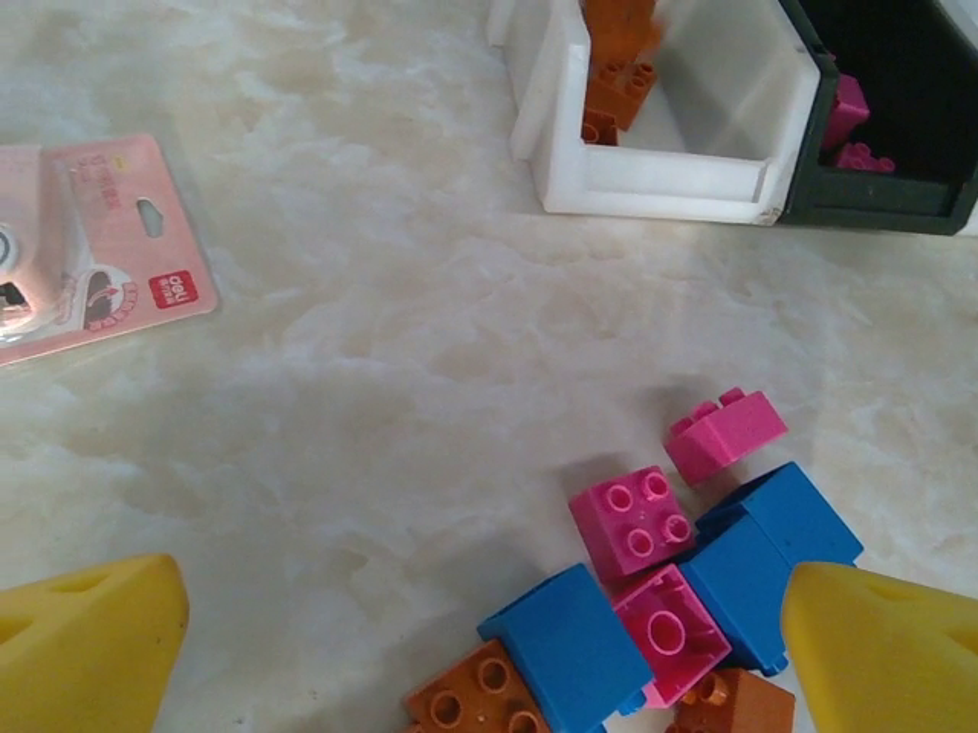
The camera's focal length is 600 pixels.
Query: Working up from the photo's lower edge, would the brown-orange lego located at [480, 695] be met sooner than the studs-up pink brick located at [633, 526]?
Result: yes
Query: If the studs-up pink brick located at [633, 526] were moved halfway toward the brown-orange lego located at [480, 695], would it then be right of the brown-orange lego located at [480, 695] in the camera's view?
Result: yes
Query: With pixel rows counted downward from the top edge, which has the larger row number, the studs-up pink brick located at [633, 526] or the blue brick located at [572, 649]?
Result: the blue brick
Query: Suppose something hits the brown-orange lego located at [480, 695] on the side next to the studs-up pink brick located at [633, 526]. Does the brown-orange lego located at [480, 695] move left or right in the image?
Result: left
